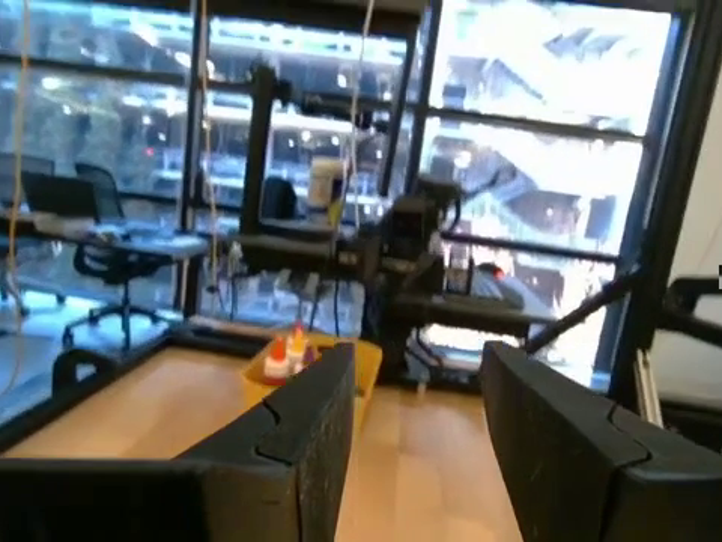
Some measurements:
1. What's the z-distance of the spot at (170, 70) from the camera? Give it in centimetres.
roughly 322.8 centimetres
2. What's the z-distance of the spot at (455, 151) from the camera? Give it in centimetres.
roughly 316.6 centimetres
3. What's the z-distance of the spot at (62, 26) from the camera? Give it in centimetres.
roughly 320.8 centimetres
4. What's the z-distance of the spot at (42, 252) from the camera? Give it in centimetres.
roughly 341.6 centimetres
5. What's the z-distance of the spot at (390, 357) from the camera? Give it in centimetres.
roughly 76.1 centimetres
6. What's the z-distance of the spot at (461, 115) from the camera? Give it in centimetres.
roughly 312.8 centimetres
